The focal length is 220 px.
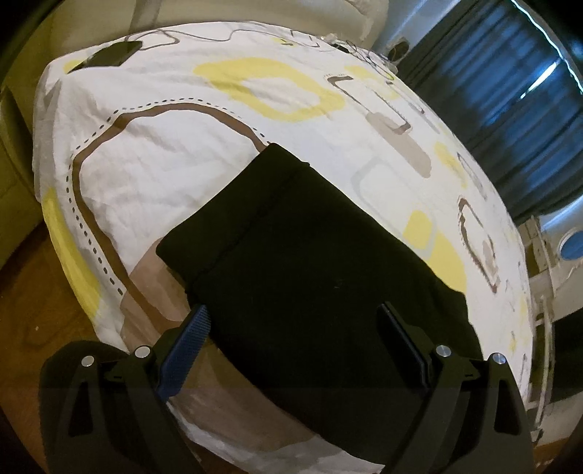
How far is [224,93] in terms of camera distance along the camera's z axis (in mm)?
255

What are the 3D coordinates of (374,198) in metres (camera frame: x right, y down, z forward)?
(0.113, -0.062, 0.287)

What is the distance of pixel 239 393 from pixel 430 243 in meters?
0.331

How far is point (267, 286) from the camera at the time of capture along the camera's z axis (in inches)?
5.80

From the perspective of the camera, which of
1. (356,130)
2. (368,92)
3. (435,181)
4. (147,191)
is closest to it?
(147,191)

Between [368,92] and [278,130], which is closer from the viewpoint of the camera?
[278,130]

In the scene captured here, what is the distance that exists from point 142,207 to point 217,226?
0.070 meters

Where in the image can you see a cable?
(201, 38)

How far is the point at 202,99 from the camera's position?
232mm

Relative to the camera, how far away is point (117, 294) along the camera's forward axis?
0.140m

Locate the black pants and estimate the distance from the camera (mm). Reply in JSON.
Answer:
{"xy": [306, 263], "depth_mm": 165}

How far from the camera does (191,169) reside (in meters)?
0.182

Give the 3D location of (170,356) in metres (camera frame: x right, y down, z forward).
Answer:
(-0.046, 0.042, 0.067)

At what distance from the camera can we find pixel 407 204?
0.322 meters

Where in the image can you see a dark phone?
(113,55)

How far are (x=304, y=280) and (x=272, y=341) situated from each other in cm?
5.0

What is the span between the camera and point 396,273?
0.661ft

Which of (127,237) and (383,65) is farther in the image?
(383,65)

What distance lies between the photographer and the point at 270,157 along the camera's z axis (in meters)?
0.196

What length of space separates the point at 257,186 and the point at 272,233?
4.5 cm

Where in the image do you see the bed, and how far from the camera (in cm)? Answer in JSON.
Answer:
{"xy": [175, 153], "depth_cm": 18.0}
